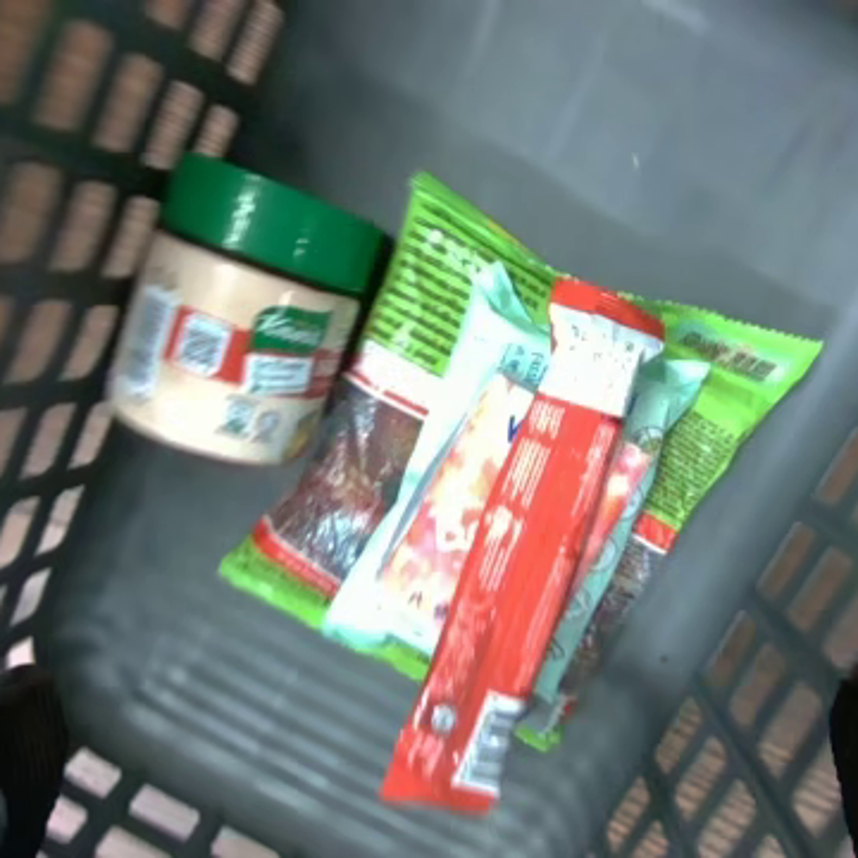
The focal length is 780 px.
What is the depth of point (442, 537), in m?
0.24
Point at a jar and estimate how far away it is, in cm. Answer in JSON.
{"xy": [263, 258], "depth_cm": 21.6}
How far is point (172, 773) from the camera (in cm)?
31.2
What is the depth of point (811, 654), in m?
0.22
